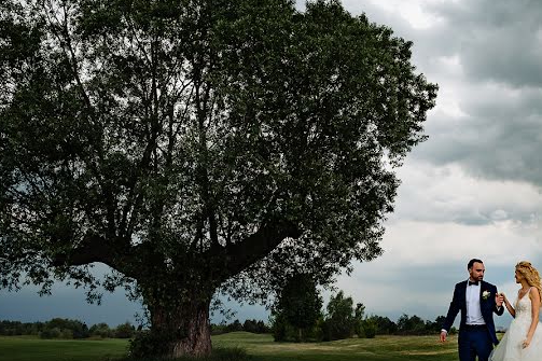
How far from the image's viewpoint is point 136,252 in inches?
1200

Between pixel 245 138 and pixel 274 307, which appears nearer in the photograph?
pixel 245 138

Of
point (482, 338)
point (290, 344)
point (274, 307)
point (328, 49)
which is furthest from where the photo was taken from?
point (290, 344)

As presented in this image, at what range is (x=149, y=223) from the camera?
28.8 m

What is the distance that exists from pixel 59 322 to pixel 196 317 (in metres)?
40.1

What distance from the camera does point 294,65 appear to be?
91.3 feet

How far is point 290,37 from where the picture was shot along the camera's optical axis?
28193mm

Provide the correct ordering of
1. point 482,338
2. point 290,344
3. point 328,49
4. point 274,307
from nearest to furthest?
point 482,338, point 328,49, point 274,307, point 290,344

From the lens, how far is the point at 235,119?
29.1 m

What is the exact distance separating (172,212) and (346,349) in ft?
85.4

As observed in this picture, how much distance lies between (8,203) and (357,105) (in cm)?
1762

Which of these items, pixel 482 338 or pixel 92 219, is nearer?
pixel 482 338

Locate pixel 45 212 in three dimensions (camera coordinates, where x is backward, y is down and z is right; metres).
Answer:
(-29.75, 1.52, -10.63)

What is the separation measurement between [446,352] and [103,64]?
31976 millimetres

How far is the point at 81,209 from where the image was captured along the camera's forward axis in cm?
3022

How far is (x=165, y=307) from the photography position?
103 feet

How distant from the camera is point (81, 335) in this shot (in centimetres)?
6556

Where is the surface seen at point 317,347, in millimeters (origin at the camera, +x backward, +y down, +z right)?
(-52321, 14868, 4226)

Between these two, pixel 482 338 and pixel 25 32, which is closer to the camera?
pixel 482 338

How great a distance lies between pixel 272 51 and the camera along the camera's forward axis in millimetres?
27850

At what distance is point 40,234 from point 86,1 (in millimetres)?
11976

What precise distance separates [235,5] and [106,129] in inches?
353

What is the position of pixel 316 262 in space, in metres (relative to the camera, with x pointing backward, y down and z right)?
(-32.61, 4.56, 2.58)
